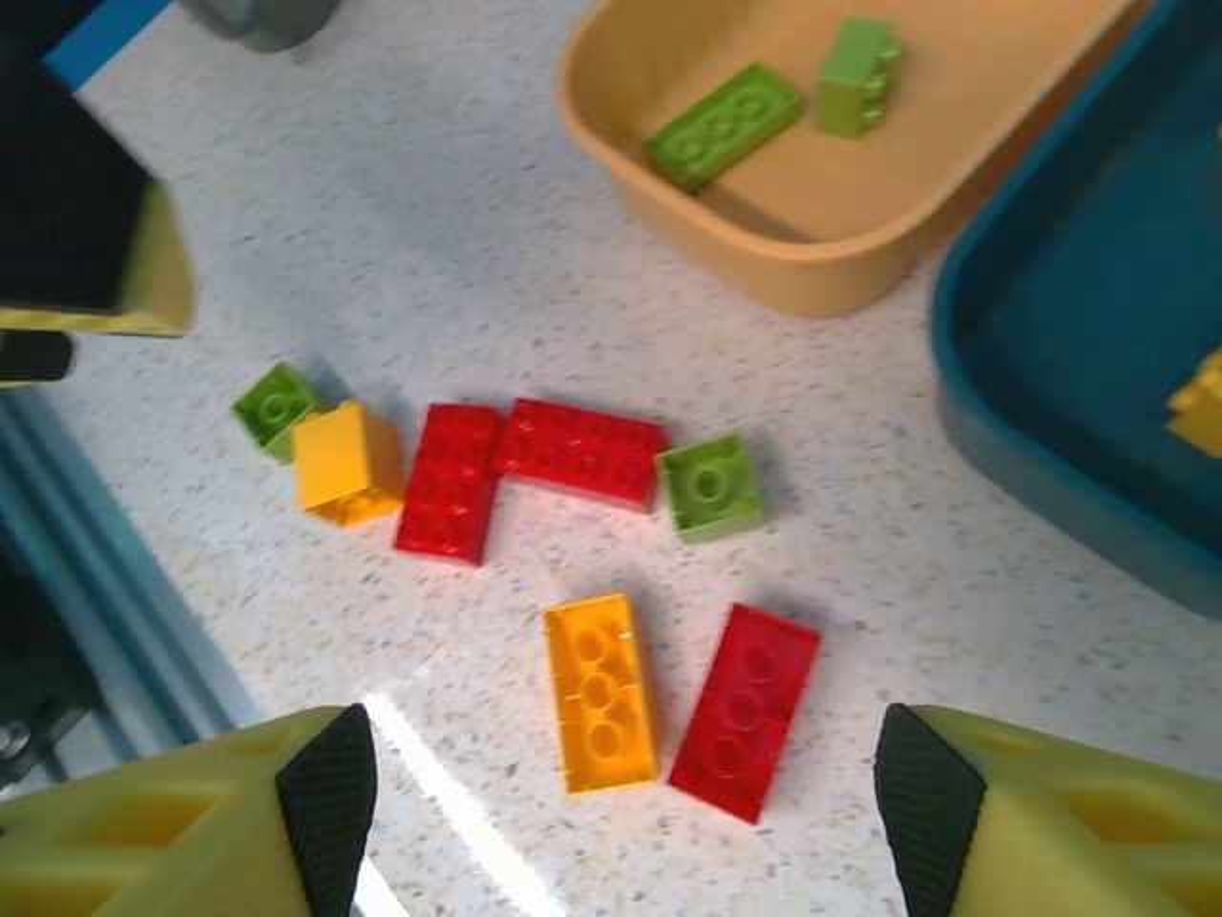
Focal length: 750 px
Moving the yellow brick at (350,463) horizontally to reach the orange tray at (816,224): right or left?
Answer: right
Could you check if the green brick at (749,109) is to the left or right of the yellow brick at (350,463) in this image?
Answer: right
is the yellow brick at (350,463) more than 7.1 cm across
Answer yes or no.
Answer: No
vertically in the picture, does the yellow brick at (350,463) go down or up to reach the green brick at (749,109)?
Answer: up
